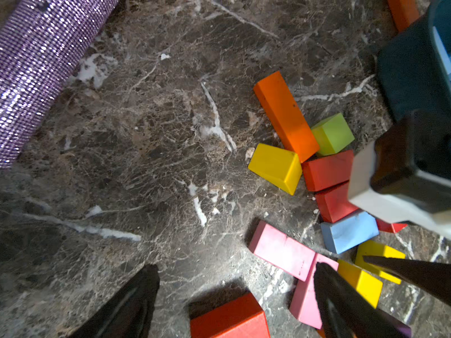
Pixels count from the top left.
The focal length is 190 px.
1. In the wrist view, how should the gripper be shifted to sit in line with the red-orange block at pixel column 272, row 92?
Right by 4.0 cm, up by 6.2 cm.
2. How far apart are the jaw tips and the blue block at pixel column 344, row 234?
15.2 cm.
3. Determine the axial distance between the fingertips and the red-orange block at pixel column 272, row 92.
13.8 cm.
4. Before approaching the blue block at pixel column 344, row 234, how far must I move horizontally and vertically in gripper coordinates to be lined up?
Right by 11.4 cm, down by 6.0 cm.
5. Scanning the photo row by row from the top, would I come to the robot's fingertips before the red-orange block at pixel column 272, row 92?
No.
